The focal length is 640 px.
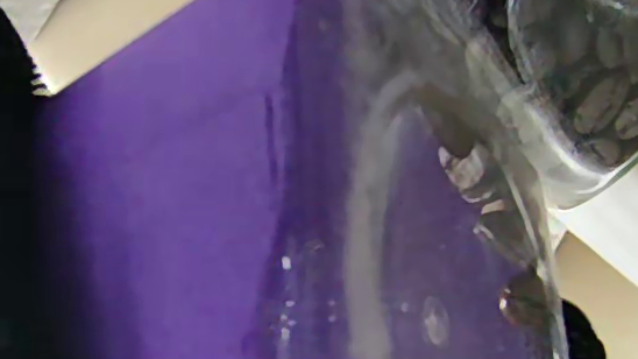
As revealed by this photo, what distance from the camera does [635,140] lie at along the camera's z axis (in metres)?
0.13

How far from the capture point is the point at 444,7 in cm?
11.5

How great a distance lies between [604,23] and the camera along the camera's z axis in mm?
116

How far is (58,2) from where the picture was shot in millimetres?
737

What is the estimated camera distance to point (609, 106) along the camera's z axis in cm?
12.3

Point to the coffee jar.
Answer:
(303,323)

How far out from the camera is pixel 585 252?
411 mm

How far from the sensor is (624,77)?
0.398 feet
